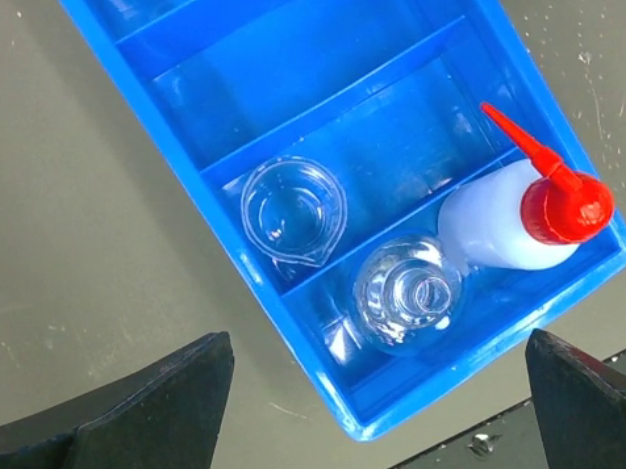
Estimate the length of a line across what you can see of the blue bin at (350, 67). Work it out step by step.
Physical size ≈ 20.0 cm
Edge pixels: (198, 207), (500, 8)
Size in the image = √((500 - 198)² + (207 - 8)²) = 362 px
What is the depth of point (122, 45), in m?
0.276
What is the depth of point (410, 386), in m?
0.287
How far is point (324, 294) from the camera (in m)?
0.351
